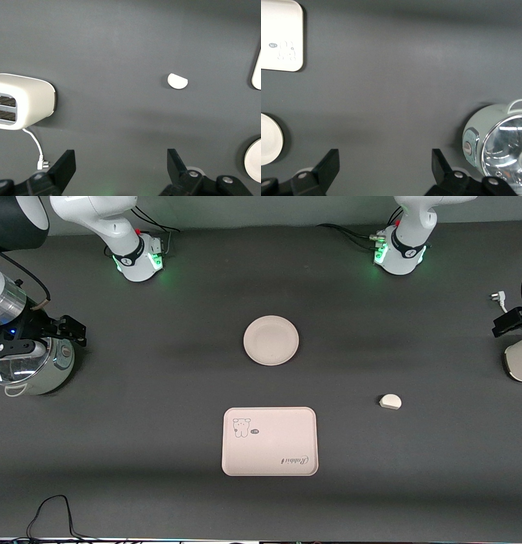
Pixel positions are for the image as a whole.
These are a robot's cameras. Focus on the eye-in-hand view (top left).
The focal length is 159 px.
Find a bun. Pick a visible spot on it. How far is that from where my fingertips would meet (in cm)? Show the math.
Where the fingertips would meet: pixel (121, 159), depth: about 16.4 cm
Bun: pixel (178, 80), depth: about 52.7 cm
Ahead = object depth - fingertip depth = 52.7 - 16.4 = 36.3 cm
Right of the fingertips: about 16.5 cm
Down from the fingertips: about -12.5 cm
Total distance = sqrt(ahead^2 + right^2 + down^2) = sqrt(36.3^2 + 16.5^2 + (-12.5)^2) = 41.8 cm
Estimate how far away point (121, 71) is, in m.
0.549
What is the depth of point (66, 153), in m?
0.141
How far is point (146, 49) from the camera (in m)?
0.531
